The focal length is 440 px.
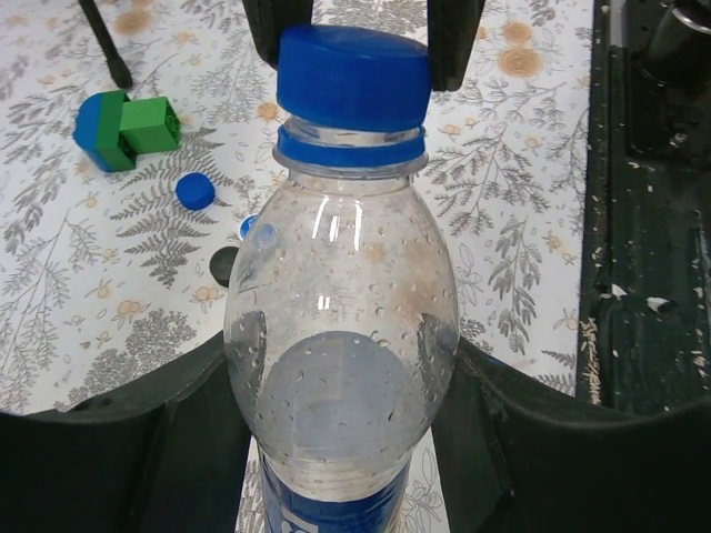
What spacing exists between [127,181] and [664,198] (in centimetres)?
44.6

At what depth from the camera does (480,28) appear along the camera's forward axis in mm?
430

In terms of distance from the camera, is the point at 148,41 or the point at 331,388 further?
the point at 148,41

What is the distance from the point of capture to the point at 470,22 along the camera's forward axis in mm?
72

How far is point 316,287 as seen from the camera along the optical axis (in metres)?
0.087

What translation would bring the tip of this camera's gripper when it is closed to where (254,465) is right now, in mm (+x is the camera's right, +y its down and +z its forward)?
(-57, 107, 127)

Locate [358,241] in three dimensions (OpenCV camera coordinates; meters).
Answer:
(0.002, -0.006, 0.086)

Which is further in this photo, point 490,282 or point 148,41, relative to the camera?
point 148,41

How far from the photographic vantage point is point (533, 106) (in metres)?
0.386

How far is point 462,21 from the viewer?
0.071 m

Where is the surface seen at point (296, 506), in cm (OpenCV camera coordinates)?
(-1.3, 6.1, 11.1)

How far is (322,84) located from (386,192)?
0.024 meters

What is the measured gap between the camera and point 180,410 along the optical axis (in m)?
0.074

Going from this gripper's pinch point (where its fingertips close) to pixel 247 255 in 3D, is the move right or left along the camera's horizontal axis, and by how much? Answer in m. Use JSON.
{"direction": "left", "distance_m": 0.021}

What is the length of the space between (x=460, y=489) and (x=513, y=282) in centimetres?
24.7

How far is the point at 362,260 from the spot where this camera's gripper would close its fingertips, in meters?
0.066

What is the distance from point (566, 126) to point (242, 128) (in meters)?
0.285

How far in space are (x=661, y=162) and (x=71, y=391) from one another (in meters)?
0.489

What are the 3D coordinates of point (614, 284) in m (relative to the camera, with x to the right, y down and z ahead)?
(0.197, 0.010, 0.318)

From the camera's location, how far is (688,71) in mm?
366

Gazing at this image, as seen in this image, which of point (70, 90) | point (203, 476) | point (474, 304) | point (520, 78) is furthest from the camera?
point (70, 90)

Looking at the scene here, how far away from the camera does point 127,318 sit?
0.323 metres

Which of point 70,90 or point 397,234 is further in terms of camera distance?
point 70,90

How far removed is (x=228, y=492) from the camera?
104 millimetres

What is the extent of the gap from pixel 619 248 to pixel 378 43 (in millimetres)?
324

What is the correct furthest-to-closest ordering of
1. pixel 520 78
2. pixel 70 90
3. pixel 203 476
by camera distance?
pixel 70 90 → pixel 520 78 → pixel 203 476

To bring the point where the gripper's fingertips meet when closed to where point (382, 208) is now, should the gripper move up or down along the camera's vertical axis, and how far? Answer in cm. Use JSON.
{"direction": "up", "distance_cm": 3.0}
